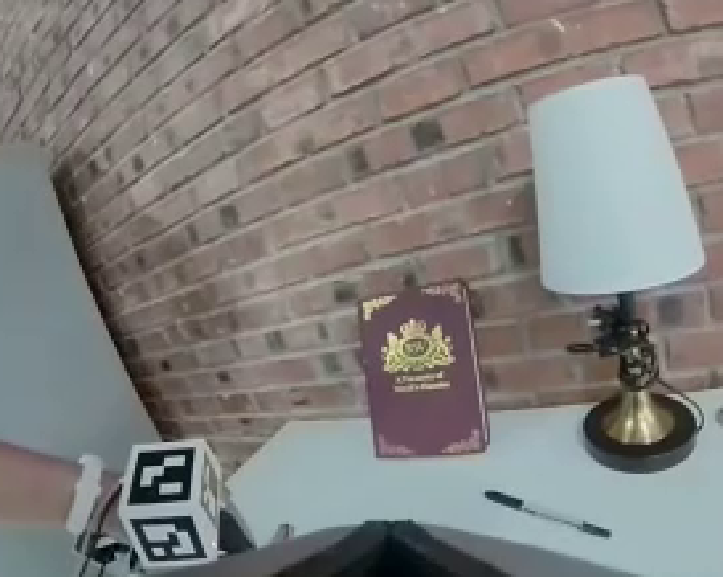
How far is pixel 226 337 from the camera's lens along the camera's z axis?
2.526 feet

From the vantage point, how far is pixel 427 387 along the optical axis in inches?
19.40

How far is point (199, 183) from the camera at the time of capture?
0.683m

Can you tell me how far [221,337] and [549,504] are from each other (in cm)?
65.1

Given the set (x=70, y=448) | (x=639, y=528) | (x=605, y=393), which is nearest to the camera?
(x=639, y=528)

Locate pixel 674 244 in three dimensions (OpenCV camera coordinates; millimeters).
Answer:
(251, -40, 271)

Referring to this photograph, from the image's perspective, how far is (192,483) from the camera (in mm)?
274

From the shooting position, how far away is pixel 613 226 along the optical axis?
0.943ft

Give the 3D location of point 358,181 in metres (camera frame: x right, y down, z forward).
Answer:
(-0.004, -0.151, 0.558)

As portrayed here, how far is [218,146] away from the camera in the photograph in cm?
64.2

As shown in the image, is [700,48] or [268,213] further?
[268,213]

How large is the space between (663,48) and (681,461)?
456 millimetres

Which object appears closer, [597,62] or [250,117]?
[597,62]

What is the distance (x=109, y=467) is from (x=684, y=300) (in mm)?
1088

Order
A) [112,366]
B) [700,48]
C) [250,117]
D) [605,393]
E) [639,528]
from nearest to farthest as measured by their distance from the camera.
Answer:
[639,528]
[700,48]
[605,393]
[250,117]
[112,366]

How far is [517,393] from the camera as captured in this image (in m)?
0.543

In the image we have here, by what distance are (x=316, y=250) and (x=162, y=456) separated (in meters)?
0.390

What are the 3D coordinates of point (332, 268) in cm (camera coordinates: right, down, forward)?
(-4.5, -3.1, 61.7)

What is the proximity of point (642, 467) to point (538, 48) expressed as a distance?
0.480 meters

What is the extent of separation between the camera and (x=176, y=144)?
68.0cm

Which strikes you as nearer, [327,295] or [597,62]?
[597,62]

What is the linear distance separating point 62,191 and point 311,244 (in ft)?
2.481

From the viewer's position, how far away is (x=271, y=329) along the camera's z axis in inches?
27.97
